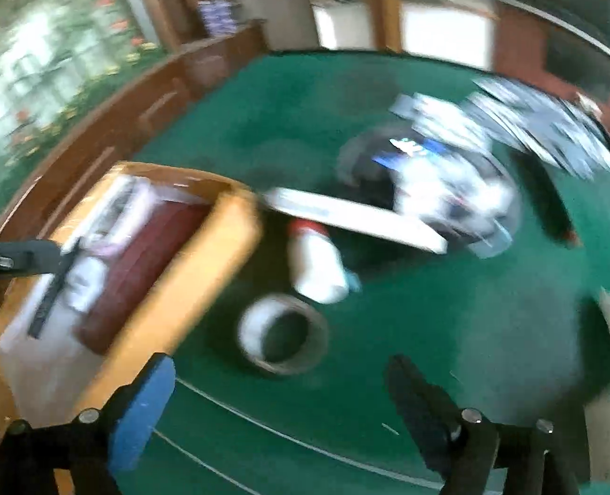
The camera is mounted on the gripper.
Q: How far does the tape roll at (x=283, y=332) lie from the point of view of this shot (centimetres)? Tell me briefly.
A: 19.8 cm from the camera.
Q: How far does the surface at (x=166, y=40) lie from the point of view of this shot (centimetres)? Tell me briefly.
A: 98.5 cm from the camera.
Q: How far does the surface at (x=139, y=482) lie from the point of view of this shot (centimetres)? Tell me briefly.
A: 13.4 cm from the camera.
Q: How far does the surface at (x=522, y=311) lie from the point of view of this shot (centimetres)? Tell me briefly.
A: 17.5 cm from the camera.
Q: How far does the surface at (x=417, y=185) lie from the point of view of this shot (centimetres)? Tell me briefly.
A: 21.4 cm from the camera.
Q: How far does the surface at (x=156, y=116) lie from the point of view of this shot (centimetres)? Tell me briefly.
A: 106.5 cm from the camera.
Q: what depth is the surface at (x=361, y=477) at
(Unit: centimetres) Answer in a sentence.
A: It's roughly 13.2 cm from the lens.
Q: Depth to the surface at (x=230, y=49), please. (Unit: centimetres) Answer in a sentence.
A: It's roughly 118.9 cm from the lens.
